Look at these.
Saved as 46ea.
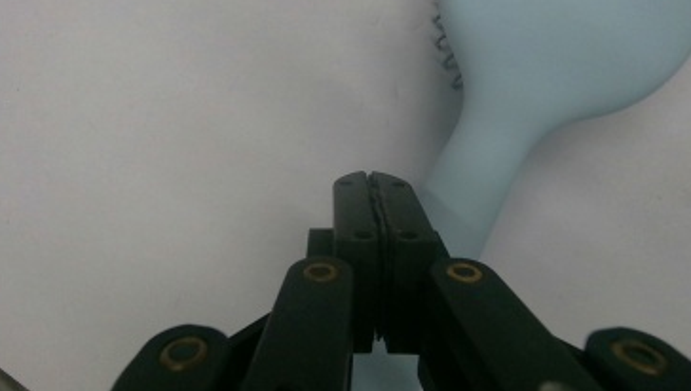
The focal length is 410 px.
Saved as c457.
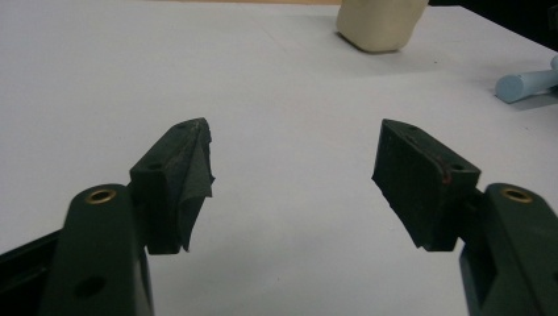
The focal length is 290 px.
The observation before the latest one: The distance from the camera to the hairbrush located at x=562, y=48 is 96 millimeters.
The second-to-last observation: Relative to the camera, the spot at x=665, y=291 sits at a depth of 134 millimeters.
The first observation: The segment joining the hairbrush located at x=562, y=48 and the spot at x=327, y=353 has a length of 87 millimeters.
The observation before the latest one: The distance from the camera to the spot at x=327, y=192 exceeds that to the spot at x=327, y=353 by 80 millimeters.
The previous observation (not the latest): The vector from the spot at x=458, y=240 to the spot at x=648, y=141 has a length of 84 millimeters.
